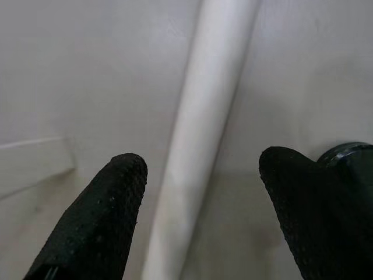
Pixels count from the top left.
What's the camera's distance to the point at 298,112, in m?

0.217m

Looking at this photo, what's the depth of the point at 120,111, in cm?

23.6cm

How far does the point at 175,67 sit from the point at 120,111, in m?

0.070m

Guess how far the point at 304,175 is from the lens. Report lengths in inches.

2.9in

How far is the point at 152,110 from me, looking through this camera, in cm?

22.9cm

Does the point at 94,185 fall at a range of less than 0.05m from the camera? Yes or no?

no

